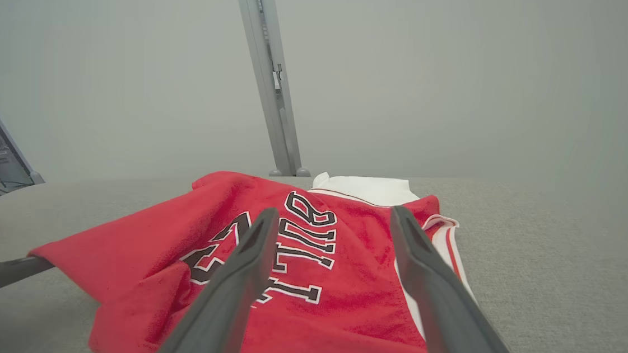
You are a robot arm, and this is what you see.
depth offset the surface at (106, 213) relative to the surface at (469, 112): -18 cm
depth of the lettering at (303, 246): 24 cm
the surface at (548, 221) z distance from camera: 27 cm
